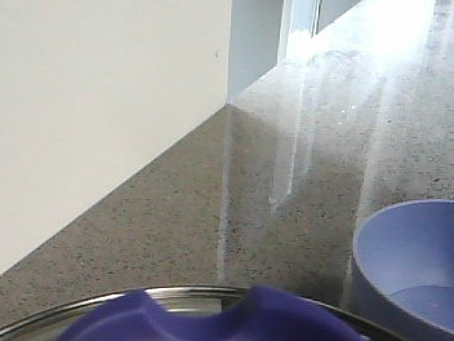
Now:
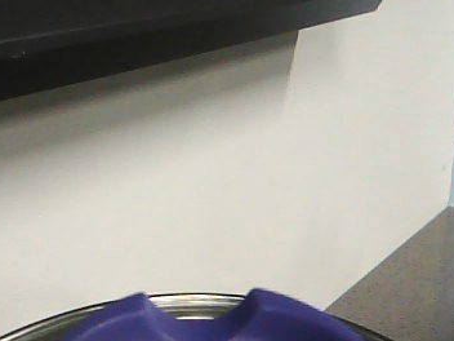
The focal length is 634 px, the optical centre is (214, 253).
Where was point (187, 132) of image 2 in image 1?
out of view
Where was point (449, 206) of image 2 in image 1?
[228, 102]
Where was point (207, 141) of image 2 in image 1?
out of view
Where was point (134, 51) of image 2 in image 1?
out of view
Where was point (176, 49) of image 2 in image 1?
out of view
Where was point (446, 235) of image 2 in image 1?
[221, 138]
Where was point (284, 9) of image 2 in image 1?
out of view
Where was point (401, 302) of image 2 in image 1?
[155, 223]
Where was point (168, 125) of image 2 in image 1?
out of view
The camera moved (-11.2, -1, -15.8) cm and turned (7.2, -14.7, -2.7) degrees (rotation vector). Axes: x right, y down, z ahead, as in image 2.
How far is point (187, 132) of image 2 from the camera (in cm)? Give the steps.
Match in image 1: out of view, so can't triangulate
Depth by eye ~ 43.2 cm
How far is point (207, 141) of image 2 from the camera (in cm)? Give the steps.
Match in image 1: out of view, so can't triangulate
Depth by eye ~ 45.0 cm
